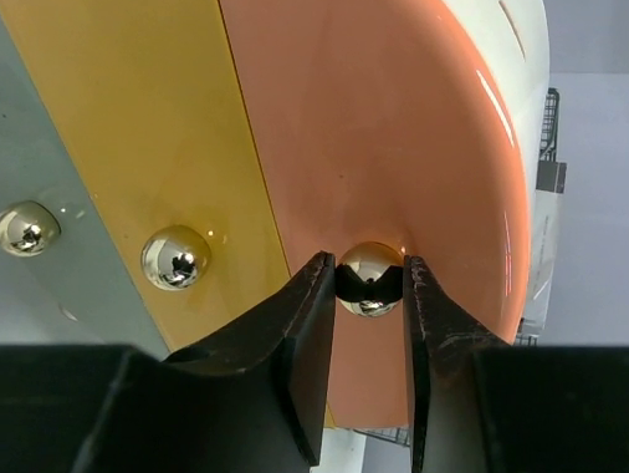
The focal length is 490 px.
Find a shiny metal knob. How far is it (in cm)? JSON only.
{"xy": [27, 224], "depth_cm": 19.4}
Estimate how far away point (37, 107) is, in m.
0.164
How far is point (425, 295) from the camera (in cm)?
10.7
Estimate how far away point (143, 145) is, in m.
0.157
